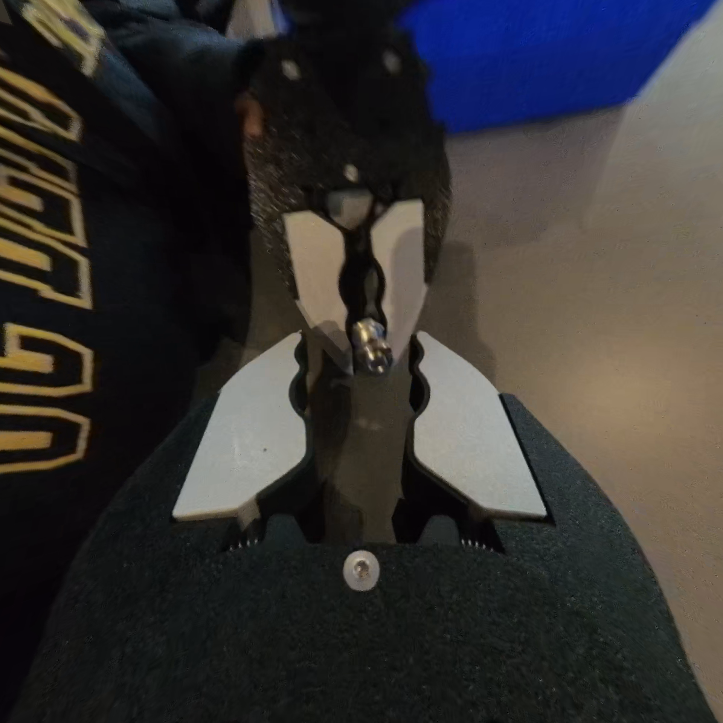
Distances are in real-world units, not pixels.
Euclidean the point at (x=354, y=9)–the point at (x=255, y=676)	16.3 cm
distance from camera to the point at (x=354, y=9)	9.7 cm
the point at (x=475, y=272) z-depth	21.5 cm
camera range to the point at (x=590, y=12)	18.7 cm
